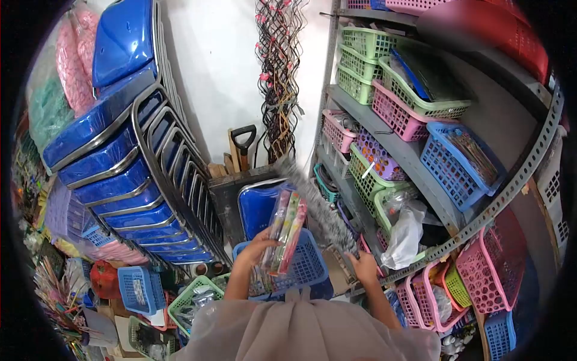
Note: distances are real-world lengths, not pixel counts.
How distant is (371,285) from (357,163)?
0.56 meters

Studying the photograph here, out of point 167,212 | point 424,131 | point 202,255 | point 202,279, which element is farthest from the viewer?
point 202,279

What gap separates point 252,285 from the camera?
0.79m

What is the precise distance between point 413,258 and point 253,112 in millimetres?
1029

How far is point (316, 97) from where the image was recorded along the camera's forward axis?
3.403 feet

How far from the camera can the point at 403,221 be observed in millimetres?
540

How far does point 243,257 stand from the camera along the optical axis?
42.3cm

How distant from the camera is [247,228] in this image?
2.977 ft

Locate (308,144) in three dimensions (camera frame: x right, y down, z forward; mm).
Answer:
(113, -245, 1307)

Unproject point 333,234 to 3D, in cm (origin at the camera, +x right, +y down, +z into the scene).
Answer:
(11.1, 15.3, 48.1)

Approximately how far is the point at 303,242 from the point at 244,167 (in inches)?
21.86

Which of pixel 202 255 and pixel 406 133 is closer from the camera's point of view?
pixel 406 133

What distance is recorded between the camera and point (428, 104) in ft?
1.39

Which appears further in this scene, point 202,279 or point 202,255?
point 202,279

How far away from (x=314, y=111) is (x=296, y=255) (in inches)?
34.43

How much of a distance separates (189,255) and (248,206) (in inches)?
18.95

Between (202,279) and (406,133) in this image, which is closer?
(406,133)

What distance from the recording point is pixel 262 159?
1.20 meters

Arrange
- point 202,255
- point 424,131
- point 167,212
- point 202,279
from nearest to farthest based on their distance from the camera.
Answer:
point 167,212, point 424,131, point 202,255, point 202,279

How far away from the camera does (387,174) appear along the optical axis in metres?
0.66

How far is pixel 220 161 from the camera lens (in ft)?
3.99

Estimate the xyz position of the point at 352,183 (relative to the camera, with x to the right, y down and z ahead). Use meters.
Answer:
(0.345, 0.027, 1.026)

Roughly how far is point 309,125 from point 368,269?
0.98 meters
